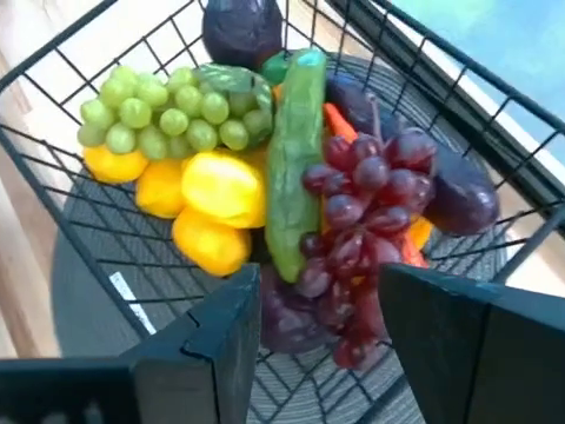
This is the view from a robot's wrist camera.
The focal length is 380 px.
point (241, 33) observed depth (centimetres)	26.6
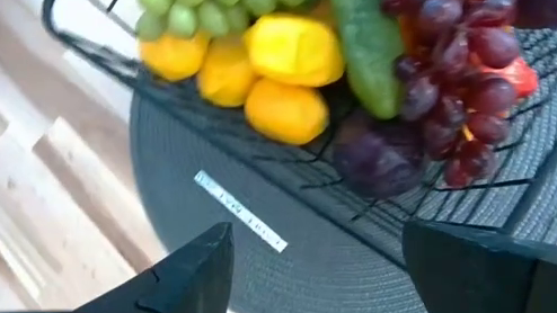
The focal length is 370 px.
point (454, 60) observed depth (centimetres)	17.7
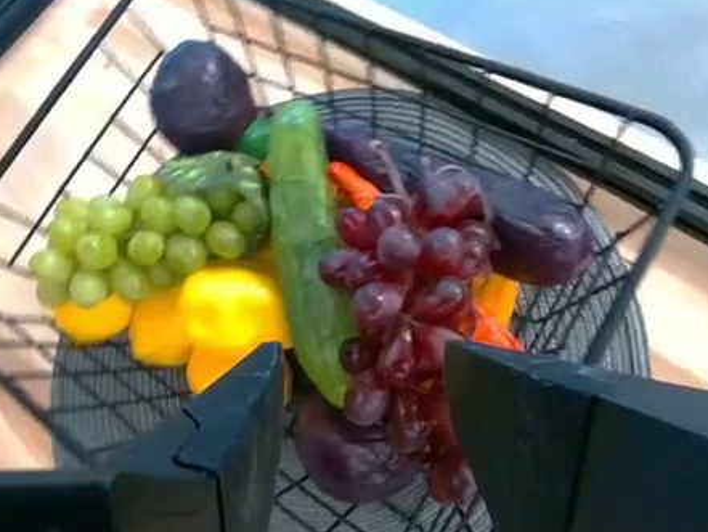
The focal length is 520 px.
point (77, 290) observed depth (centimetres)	24.6
